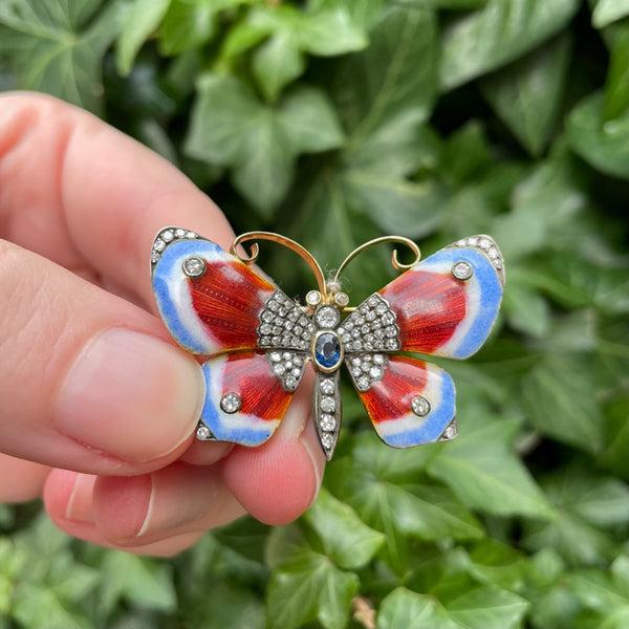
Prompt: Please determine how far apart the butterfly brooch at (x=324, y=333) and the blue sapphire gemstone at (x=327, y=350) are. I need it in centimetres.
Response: approximately 0.2 cm

